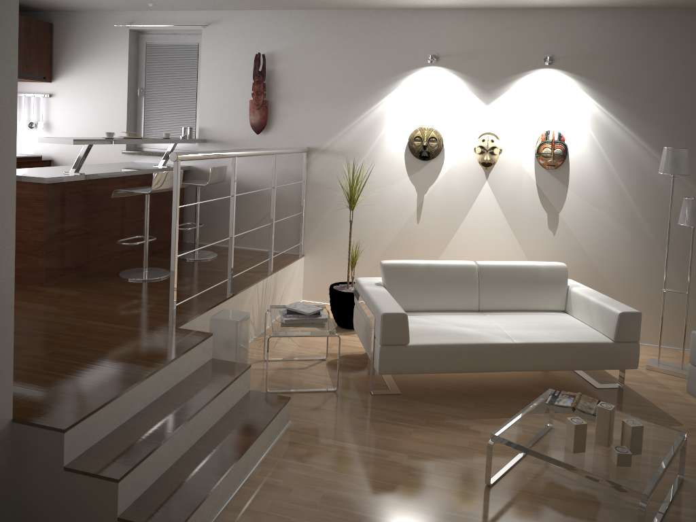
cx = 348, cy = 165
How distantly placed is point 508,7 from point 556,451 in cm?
363

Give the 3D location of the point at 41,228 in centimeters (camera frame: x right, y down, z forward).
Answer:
(-218, 44, 424)

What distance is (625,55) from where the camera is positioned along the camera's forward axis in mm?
4936

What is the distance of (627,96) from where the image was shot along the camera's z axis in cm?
495

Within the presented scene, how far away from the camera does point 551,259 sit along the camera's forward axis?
5.16m

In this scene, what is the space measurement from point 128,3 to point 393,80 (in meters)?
2.67

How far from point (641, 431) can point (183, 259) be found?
3.85m

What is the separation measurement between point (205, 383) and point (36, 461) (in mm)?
924

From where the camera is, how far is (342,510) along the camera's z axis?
2630 millimetres

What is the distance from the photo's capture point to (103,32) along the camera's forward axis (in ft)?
20.5

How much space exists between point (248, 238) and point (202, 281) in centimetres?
132

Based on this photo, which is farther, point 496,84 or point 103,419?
point 496,84

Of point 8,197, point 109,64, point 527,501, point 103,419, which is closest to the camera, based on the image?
point 8,197

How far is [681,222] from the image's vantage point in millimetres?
4327

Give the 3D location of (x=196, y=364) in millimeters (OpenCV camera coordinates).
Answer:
(-845, 1111, 3326)

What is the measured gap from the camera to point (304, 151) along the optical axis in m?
5.61

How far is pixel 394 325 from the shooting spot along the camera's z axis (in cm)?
364

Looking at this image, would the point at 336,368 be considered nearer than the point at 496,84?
Yes

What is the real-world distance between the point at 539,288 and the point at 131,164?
3.96 meters

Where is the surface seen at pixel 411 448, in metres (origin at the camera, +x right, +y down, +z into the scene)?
(0.34, 1.51, 3.18)

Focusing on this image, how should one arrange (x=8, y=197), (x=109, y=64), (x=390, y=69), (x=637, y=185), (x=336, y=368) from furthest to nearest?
(x=109, y=64) → (x=390, y=69) → (x=637, y=185) → (x=336, y=368) → (x=8, y=197)

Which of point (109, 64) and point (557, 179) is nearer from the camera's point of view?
point (557, 179)

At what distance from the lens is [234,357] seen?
3.66 m
